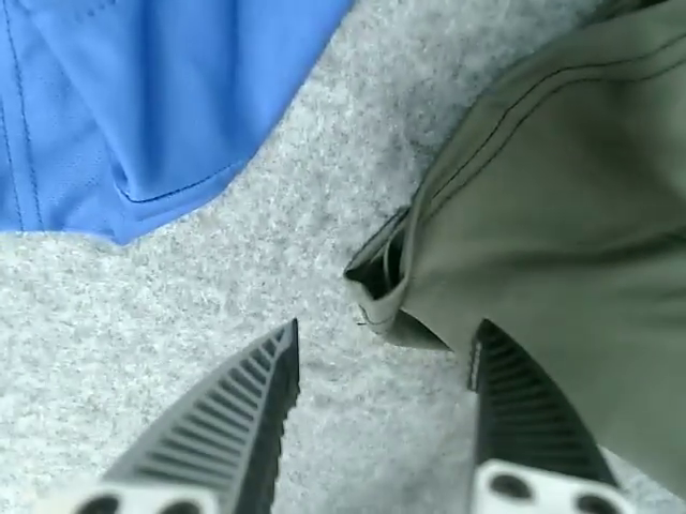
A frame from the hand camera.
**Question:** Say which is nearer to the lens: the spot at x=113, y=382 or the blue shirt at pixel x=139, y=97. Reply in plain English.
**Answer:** Checking the spot at x=113, y=382 against the blue shirt at pixel x=139, y=97, the one with less depth is the blue shirt at pixel x=139, y=97.

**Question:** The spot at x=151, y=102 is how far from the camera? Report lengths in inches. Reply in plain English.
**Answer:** Relative to the camera, the spot at x=151, y=102 sits at a depth of 5.9in.

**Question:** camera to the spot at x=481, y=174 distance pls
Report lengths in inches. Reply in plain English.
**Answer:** Along the camera's viewing axis, the spot at x=481, y=174 is 6.9in out.

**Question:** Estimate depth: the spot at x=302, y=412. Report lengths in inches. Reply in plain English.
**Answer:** The depth of the spot at x=302, y=412 is 8.7in.

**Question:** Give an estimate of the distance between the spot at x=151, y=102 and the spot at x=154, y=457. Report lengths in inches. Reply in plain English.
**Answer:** The segment joining the spot at x=151, y=102 and the spot at x=154, y=457 has a length of 4.3in.

